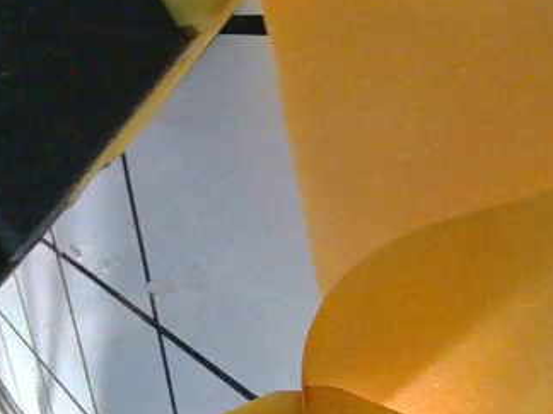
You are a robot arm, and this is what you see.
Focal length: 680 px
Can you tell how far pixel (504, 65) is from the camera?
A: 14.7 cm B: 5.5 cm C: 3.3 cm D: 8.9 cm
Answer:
D
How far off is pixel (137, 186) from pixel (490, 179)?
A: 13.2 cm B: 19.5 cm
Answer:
A
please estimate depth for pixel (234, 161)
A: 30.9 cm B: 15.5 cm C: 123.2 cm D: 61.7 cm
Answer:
B
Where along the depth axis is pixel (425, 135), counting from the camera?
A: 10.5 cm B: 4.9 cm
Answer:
A
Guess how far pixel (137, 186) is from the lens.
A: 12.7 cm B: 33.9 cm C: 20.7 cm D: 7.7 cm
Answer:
C
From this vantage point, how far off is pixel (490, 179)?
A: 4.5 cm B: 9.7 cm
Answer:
B
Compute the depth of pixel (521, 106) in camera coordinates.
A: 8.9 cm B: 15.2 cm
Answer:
A
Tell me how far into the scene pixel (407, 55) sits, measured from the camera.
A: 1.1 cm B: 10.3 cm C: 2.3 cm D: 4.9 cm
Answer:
B
